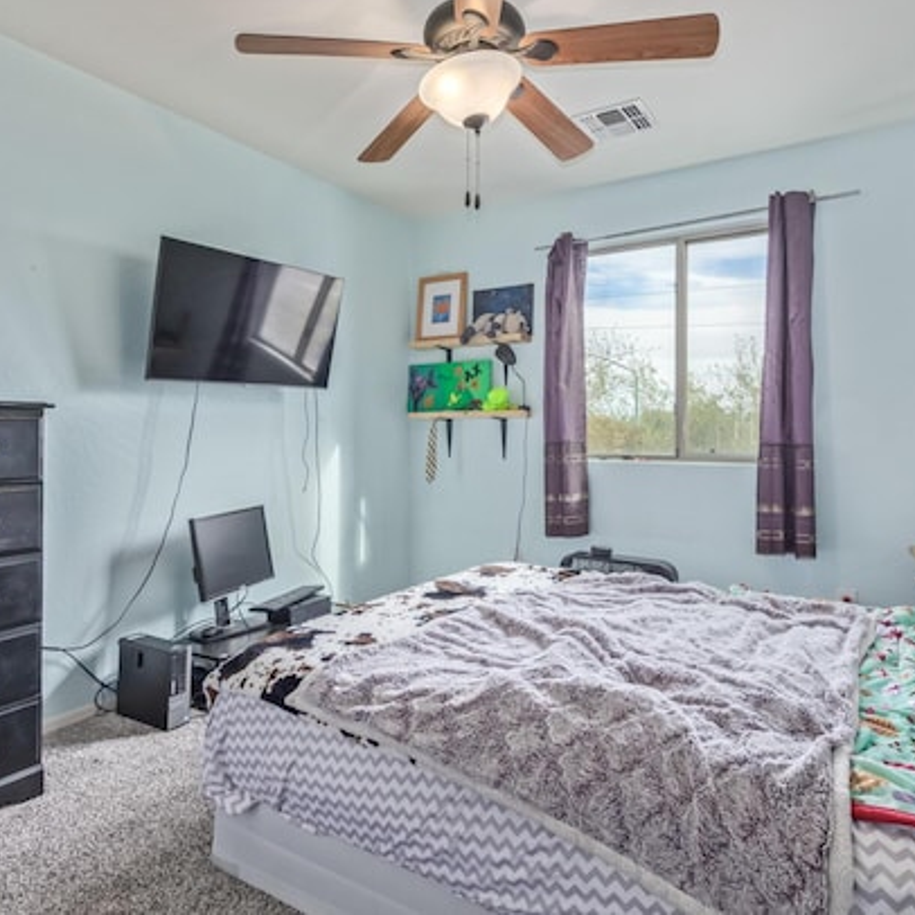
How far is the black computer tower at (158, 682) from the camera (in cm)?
273.4
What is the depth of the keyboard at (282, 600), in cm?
340.6
